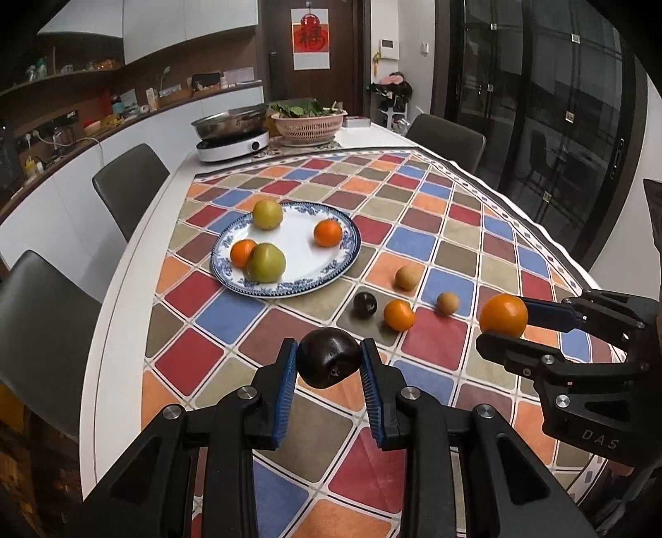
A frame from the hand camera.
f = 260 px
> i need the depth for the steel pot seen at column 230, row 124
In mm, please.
593 millimetres
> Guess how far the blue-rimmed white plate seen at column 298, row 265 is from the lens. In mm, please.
331 millimetres
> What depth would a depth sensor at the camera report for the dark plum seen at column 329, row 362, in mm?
104 millimetres
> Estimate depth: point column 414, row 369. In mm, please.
228 millimetres
